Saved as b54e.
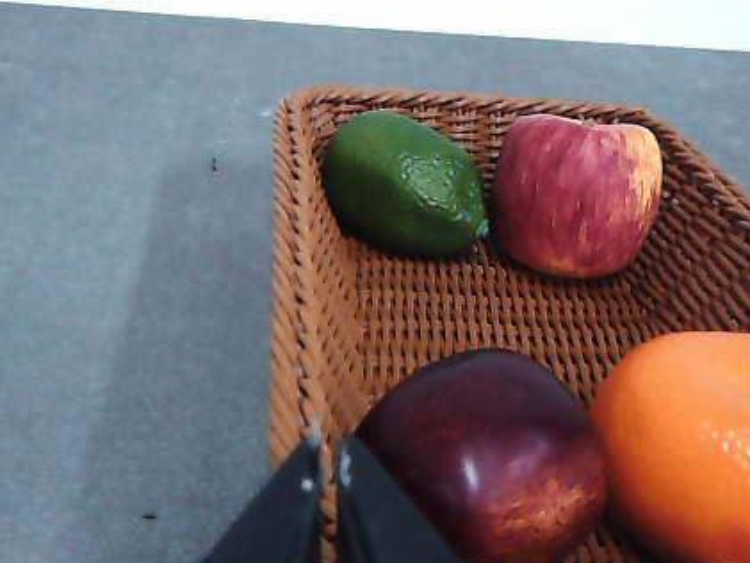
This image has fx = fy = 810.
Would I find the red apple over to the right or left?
right
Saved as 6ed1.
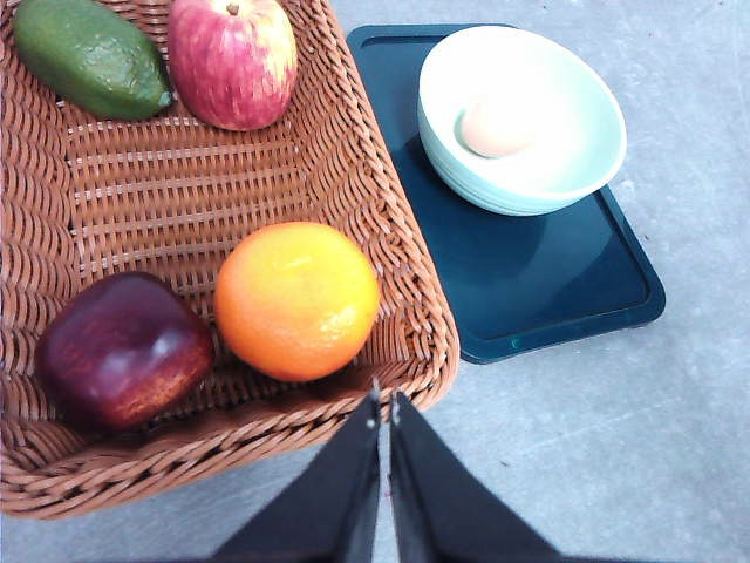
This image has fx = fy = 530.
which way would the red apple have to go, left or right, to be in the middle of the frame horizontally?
right
